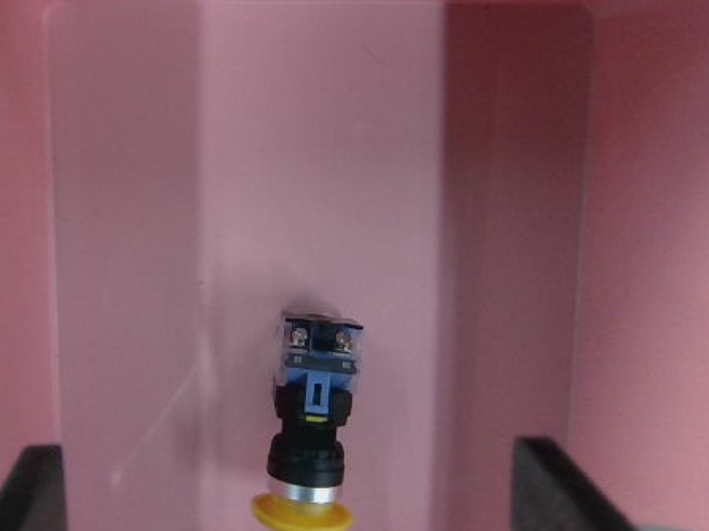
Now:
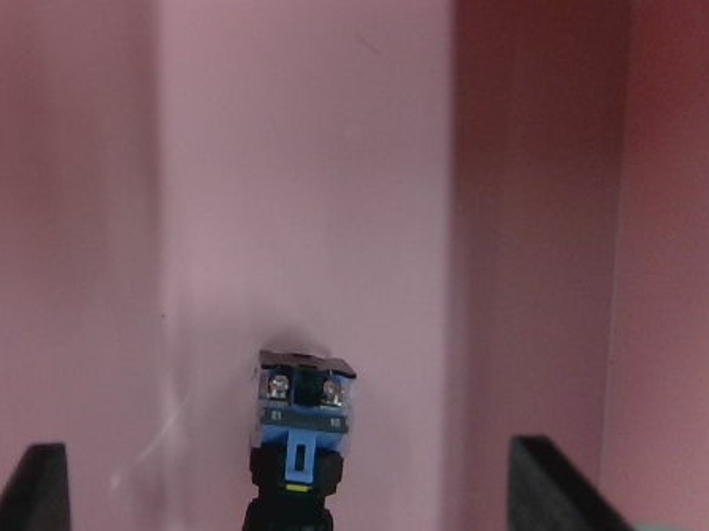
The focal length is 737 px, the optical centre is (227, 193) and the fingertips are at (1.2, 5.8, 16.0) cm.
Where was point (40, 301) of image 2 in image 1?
[98, 270]
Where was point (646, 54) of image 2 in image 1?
[606, 65]
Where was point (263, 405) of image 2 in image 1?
[287, 351]
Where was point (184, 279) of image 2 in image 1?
[219, 252]
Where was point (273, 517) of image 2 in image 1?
[295, 443]
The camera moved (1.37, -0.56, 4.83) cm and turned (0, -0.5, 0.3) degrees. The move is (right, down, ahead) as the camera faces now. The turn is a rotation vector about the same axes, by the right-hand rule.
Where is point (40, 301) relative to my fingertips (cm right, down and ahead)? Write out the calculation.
In image 1: (98, 270)
Lens distortion: small
Corrected for the turn = (98, 270) rotated by (0, 0.5, -0.3) degrees = (105, 271)
Disparity in x = 105 - 40 = 65 px
Pixels from centre = 105 - 227 = -122 px
Depth = (focal length × move right - pixels from centre × move ahead) / disparity = (737 × 1.37 - (-122) × 4.83) / 65 = (1009.69 - (-589.26)) / 65 = 1598.95 / 65 = 24.6 cm
Right of the camera = (x - centre x) × depth / focal length = (40 - 227) × 24.6 / 737 = -6.2 cm
Down from the camera = (y - centre y) × depth / focal length = (301 - 193) × 24.6 / 737 = 3.6 cm
From the fingertips = (right, down, depth) - fingertips = (-6.2, 3.6, 24.6) - (1.2, 5.8, 16.0) = (-7.4, -2.2, 8.6) cm
Would the fingertips close on that exact spot? no
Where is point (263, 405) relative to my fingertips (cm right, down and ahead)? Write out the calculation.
In image 1: (287, 351)
Lens distortion: small
Corrected for the turn = (287, 351) rotated by (0, 0.5, -0.3) degrees = (294, 351)
Disparity in y = 351 - 405 = -54 px
Pixels from centre = 351 - 193 = 158 px
Depth = (focal length × move down - pixels from centre × move ahead) / disparity = (737 × (-0.56) - 158 × 4.83) / (-54) = (-412.72 - 763.14) / (-54) = -1175.86 / (-54) = 21.8 cm
Right of the camera = (x - centre x) × depth / focal length = (263 - 227) × 21.8 / 737 = 1.1 cm
Down from the camera = (y - centre y) × depth / focal length = (405 - 193) × 21.8 / 737 = 6.3 cm
From the fingertips = (right, down, depth) - fingertips = (1.1, 6.3, 21.8) - (1.2, 5.8, 16.0) = (-0.1, 0.5, 5.8) cm
Would the fingertips close on that exact spot? no
